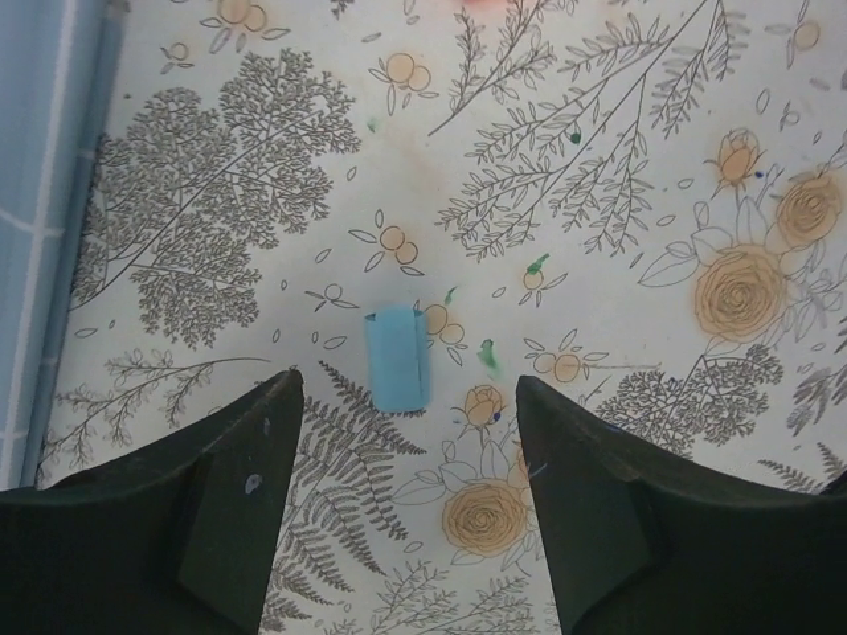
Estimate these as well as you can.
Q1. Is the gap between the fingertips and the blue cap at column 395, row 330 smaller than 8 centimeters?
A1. yes

